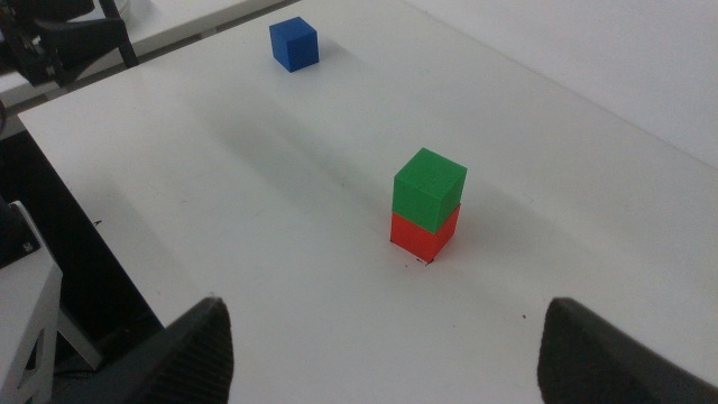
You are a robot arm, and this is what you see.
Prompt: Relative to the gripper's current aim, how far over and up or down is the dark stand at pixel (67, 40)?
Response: That's 23.4 cm left and 5.5 cm up.

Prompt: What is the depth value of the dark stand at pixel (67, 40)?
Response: 39.8 cm from the camera.

